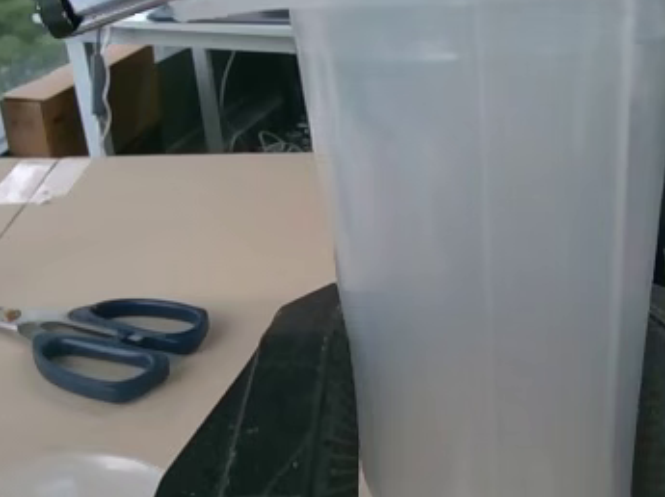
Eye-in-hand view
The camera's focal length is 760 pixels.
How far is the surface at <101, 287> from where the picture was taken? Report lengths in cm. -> Around 45.7 cm.
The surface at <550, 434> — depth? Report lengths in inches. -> Roughly 3.0 in from the viewpoint.
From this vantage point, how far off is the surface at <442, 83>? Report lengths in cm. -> I'd say 6.7 cm.
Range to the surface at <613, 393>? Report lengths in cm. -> Roughly 7.5 cm from the viewpoint.
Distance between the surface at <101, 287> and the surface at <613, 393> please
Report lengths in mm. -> 416 mm
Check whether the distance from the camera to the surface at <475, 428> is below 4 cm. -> No.
